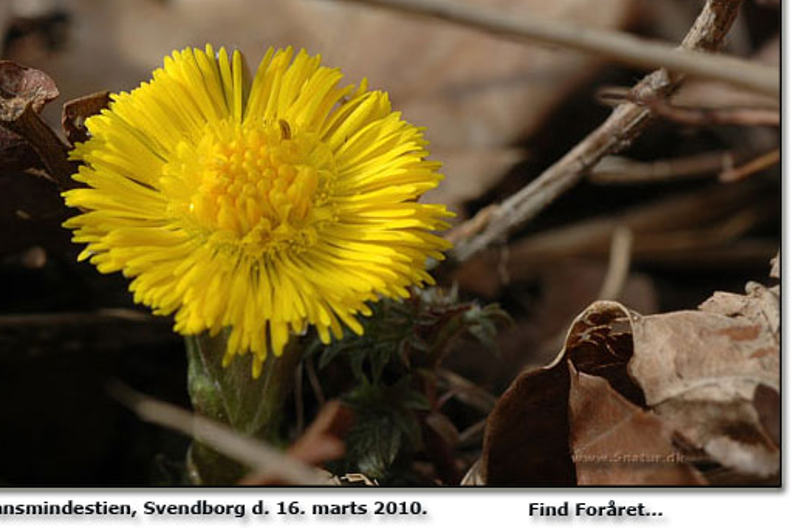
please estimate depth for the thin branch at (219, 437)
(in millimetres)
91 millimeters

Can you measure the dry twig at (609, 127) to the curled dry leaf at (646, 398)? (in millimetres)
26 millimeters

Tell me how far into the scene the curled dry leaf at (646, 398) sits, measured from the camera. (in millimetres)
100 millimeters

